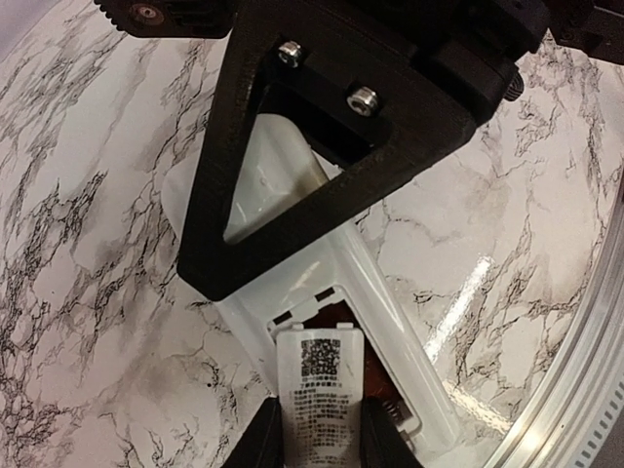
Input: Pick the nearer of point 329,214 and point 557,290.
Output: Closer: point 329,214
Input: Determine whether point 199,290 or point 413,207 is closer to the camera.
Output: Point 199,290 is in front.
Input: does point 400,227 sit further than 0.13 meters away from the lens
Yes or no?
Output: yes
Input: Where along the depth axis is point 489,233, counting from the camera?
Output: 0.22 meters or so.
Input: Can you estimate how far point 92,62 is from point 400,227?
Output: My estimate is 0.34 meters.
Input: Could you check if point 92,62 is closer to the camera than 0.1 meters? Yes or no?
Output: no
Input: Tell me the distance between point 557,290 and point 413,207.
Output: Best guess: 0.14 meters.
